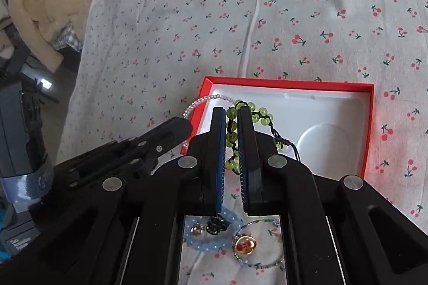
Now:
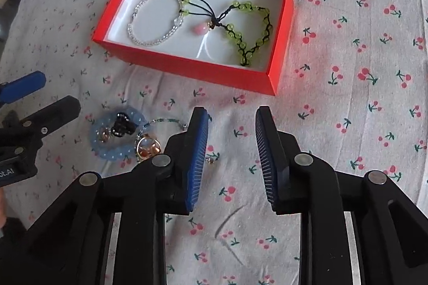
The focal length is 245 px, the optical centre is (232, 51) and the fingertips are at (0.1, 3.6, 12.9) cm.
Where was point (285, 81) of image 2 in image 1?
[368, 178]
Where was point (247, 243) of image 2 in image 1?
out of view
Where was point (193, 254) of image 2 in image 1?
out of view
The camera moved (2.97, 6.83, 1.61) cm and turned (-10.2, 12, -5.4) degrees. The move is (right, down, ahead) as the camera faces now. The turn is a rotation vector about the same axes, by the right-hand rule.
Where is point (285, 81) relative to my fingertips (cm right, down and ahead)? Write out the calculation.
Match in image 1: (368, 178)
Lens distortion: too large to triangulate
Depth by eye ≈ 20.9 cm
Right of the camera = (x − centre x) × depth ÷ focal length = (285 − 232) × 20.9 ÷ 245 = 4.5 cm
Down from the camera = (y − centre y) × depth ÷ focal length = (81 − 51) × 20.9 ÷ 245 = 2.6 cm
Offset = (right, down, depth) − fingertips = (4.5, 2.6, 20.9) − (0.1, 3.6, 12.9) = (4.4, -1.0, 8.0) cm
Is that point where the fingertips would close? no
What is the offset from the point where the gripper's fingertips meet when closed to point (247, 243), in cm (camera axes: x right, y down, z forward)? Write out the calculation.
Match in image 1: out of view, so can't triangulate
Depth by eye ≈ 14.9 cm
Right of the camera ≈ 1.2 cm
Down from the camera ≈ 15.1 cm
Offset = (right, down, depth) − fingertips = (1.2, 15.1, 14.9) − (0.1, 3.6, 12.9) = (1.1, 11.5, 2.0) cm
Is that point where the fingertips would close? no
